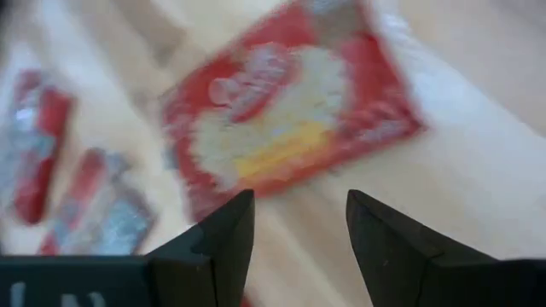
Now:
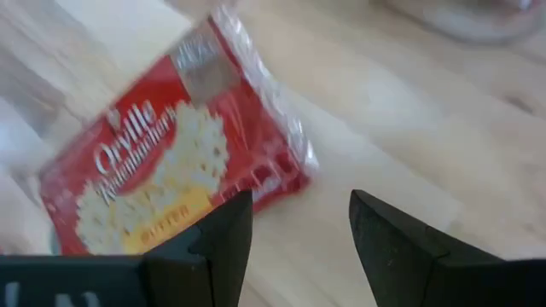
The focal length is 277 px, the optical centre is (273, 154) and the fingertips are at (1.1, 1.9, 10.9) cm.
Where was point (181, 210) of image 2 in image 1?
[293, 142]
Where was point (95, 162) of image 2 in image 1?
[214, 92]
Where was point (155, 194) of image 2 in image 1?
[270, 125]
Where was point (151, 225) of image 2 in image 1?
[264, 151]
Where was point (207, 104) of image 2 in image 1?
[331, 48]
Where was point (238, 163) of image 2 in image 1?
[354, 103]
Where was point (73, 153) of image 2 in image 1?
[193, 82]
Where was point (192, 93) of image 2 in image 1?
[317, 37]
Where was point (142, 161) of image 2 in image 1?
[259, 95]
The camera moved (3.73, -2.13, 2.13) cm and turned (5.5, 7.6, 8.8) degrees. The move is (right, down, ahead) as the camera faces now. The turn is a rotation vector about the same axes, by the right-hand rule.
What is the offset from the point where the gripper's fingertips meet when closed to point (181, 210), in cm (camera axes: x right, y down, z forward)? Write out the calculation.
In image 1: (293, 142)
Lens distortion: small
Corrected for the turn = (293, 142) rotated by (-5.5, -7.6, -8.8) degrees = (256, 168)
Parallax in x = 256 - 181 = 75 px
Pixels from centre = 256 - 273 = -17 px
Depth = (focal length × move right - pixels from centre × move ahead) / parallax = (277 × 3.73 - (-17) × 2.13) / 75 = (1033.21 - (-36.21)) / 75 = 1069.42 / 75 = 14.3 cm
Right of the camera = (x - centre x) × depth / focal length = (181 - 273) × 14.3 / 277 = -4.7 cm
Down from the camera = (y - centre y) × depth / focal length = (210 - 154) × 14.3 / 277 = 2.9 cm
Offset = (right, down, depth) - fingertips = (-4.7, 2.9, 14.3) - (1.1, 1.9, 10.9) = (-5.8, 1.0, 3.4) cm
Would closing now pinch that exact spot? no
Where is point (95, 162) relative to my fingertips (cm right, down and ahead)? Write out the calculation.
In image 1: (214, 92)
Lens distortion: small
Corrected for the turn = (214, 92) rotated by (-5.5, -7.6, -8.8) degrees = (168, 130)
Parallax in x = 168 - 95 = 73 px
Pixels from centre = 168 - 273 = -105 px
Depth = (focal length × move right - pixels from centre × move ahead) / parallax = (277 × 3.73 - (-105) × 2.13) / 73 = (1033.21 - (-223.65)) / 73 = 1256.86 / 73 = 17.2 cm
Right of the camera = (x - centre x) × depth / focal length = (95 - 273) × 17.2 / 277 = -11.1 cm
Down from the camera = (y - centre y) × depth / focal length = (162 - 154) × 17.2 / 277 = 0.5 cm
Offset = (right, down, depth) - fingertips = (-11.1, 0.5, 17.2) - (1.1, 1.9, 10.9) = (-12.2, -1.4, 6.3) cm
Would closing now pinch that exact spot? no
